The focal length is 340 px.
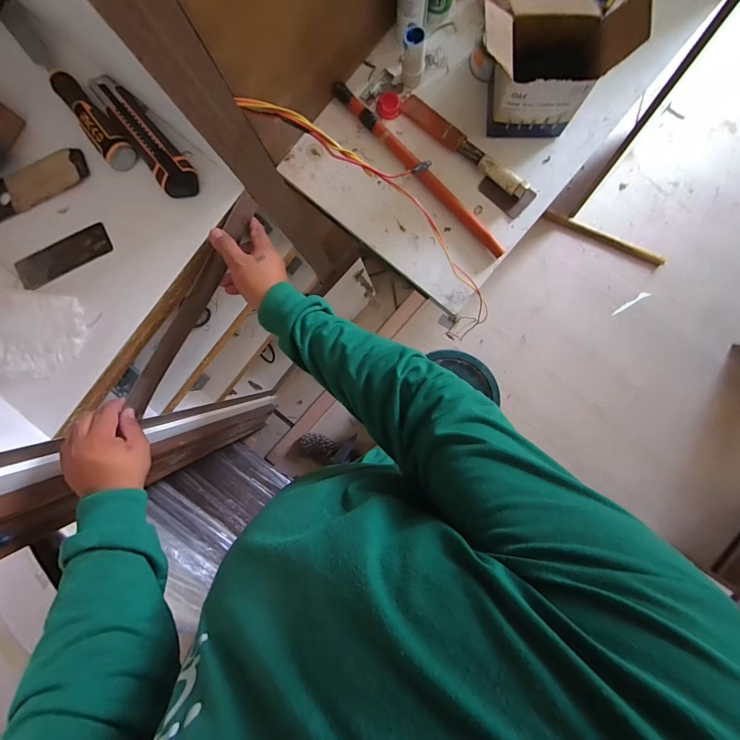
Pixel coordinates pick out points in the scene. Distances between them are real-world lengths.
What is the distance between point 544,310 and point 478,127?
0.84m

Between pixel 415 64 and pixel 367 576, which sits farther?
pixel 415 64

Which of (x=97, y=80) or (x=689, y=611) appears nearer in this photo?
(x=689, y=611)

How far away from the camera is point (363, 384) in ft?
1.23

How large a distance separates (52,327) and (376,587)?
506mm

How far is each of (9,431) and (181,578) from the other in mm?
402

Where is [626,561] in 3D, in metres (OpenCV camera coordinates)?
(0.134, 0.100, 0.178)

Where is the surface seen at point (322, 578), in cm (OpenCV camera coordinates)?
(-3.4, 14.9, 24.3)

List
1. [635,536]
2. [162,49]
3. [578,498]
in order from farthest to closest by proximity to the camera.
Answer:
[162,49] → [578,498] → [635,536]

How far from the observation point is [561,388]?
1318 millimetres

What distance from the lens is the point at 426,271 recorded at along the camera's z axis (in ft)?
1.90

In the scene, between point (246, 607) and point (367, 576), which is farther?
point (246, 607)

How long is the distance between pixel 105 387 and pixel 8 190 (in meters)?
0.28

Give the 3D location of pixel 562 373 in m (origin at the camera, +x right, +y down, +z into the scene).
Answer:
(0.735, 0.012, 1.300)

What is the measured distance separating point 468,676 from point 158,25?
1.483 ft

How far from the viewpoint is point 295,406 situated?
134.8 cm

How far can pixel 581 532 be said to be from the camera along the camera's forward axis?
0.20 meters

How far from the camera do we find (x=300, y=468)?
1.38 meters

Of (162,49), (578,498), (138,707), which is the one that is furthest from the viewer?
(138,707)

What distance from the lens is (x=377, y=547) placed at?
250mm

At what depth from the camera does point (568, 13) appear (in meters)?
0.47

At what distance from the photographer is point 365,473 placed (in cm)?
37.6

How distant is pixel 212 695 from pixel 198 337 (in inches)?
22.44
